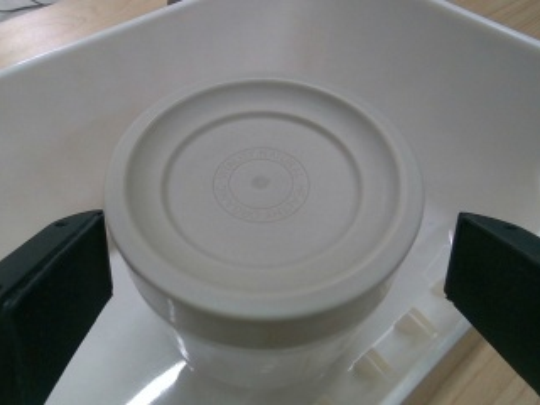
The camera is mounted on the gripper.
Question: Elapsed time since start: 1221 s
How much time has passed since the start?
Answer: 1221 seconds

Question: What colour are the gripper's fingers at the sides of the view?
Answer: The gripper's fingers are black.

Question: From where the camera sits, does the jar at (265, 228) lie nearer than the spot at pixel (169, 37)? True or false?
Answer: True.

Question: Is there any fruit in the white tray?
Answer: No, there isn't any fruit in the tray.

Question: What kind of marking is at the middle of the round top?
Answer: It has a faint ring of lettering between two thin circles, with a small spot at the centre.

